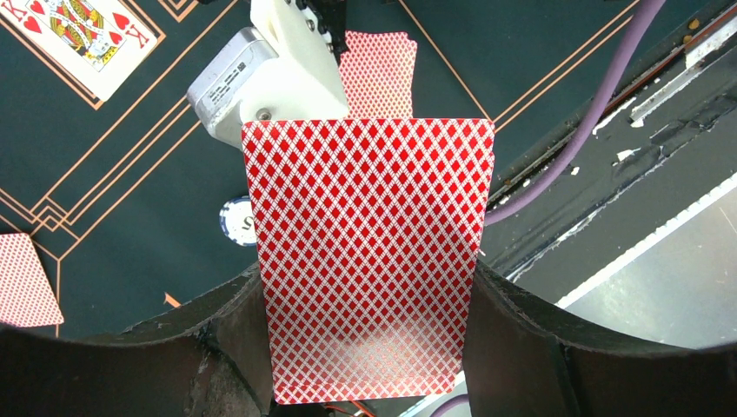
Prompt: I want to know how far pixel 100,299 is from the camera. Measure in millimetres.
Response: 323

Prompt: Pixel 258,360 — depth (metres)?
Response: 0.100

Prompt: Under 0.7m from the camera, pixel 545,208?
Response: yes

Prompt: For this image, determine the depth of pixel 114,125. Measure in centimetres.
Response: 28.1

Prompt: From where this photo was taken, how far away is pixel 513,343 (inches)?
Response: 3.3

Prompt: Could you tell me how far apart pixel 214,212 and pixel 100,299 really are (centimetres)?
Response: 13.2

